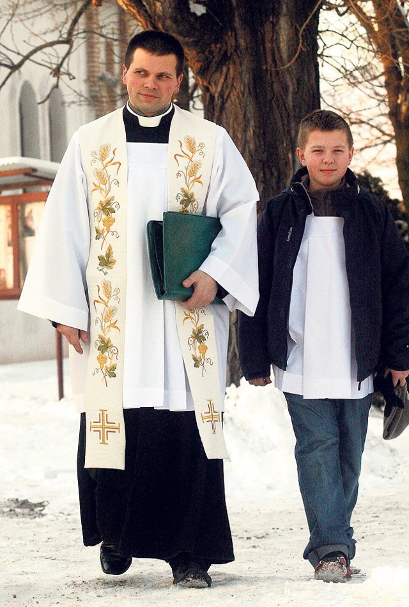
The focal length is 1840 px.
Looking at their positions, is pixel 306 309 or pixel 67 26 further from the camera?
pixel 67 26

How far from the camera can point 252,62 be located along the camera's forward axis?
13530 mm

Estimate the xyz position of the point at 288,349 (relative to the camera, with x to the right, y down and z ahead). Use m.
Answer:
(0.33, 0.18, 7.28)

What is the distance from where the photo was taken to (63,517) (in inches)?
421

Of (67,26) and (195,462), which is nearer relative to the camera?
(195,462)

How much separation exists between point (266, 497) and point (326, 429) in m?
4.31

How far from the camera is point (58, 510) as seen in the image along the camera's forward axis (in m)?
11.0

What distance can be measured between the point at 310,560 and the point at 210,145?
175 cm

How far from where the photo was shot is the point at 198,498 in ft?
23.0

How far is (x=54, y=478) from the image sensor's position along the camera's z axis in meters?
12.5

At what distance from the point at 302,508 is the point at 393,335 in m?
3.91

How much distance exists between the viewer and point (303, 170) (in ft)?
24.8

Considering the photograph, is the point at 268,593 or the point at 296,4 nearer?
the point at 268,593

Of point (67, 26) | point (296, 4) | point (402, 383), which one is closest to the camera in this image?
point (402, 383)

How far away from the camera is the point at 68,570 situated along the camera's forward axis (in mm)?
7991

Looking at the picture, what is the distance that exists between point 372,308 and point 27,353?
21.4m

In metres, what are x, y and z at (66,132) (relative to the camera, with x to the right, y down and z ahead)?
(-2.45, -3.04, 32.80)

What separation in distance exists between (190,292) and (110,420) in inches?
22.8

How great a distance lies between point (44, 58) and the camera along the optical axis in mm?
33817

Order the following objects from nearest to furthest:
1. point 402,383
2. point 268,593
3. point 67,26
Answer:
point 268,593 → point 402,383 → point 67,26

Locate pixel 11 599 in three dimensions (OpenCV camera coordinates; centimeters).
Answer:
(-71, 109, 677)

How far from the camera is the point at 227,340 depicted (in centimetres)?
755

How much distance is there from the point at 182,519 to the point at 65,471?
5.87 m
